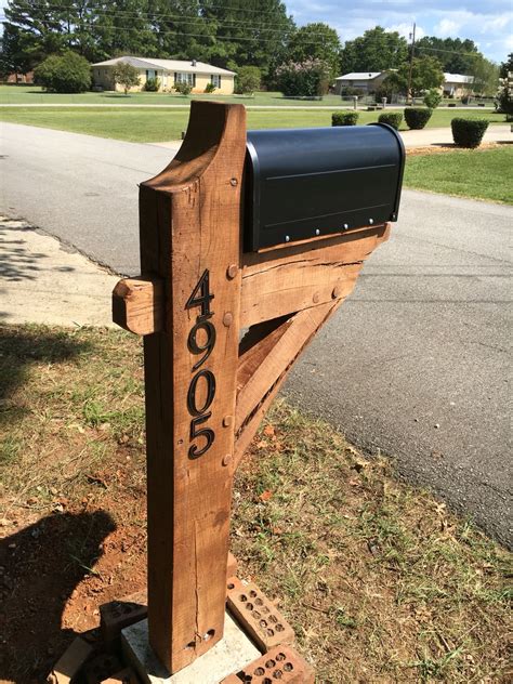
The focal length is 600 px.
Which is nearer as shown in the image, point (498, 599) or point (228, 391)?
point (228, 391)

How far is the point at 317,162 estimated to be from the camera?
139 centimetres

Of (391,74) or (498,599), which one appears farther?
(391,74)

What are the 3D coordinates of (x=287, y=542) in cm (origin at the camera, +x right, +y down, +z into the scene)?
(13, 85, 256)

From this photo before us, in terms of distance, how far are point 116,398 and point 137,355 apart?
0.62m

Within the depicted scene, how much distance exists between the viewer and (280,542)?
256 cm

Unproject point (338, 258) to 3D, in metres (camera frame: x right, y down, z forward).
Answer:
(0.23, -0.23, 1.68)

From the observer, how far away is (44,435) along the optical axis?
3.21 metres

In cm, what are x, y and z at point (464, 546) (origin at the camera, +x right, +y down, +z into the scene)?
(89, 87, 257)

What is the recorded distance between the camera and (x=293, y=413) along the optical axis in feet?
11.7

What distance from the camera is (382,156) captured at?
154cm

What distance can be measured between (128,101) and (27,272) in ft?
145

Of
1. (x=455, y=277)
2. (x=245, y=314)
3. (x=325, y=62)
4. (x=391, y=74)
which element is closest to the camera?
(x=245, y=314)

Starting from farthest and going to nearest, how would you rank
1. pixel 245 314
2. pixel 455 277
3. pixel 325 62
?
pixel 325 62
pixel 455 277
pixel 245 314

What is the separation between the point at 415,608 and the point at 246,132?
1862 millimetres

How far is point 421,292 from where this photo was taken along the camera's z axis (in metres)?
6.02

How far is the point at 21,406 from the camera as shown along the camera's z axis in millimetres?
3441

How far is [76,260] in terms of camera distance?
22.1ft

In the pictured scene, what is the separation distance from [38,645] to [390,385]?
8.78ft

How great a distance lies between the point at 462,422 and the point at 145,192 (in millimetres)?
2919

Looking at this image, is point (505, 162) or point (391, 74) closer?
point (505, 162)

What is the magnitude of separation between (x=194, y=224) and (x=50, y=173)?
1257 centimetres

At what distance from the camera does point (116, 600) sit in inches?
86.6
